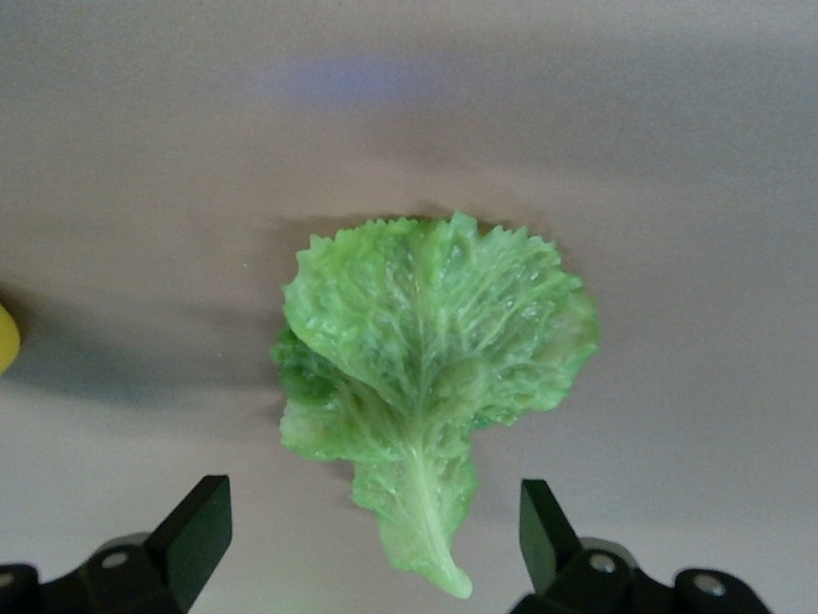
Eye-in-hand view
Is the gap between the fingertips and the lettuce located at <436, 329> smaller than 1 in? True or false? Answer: false
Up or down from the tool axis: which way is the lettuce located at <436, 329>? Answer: up
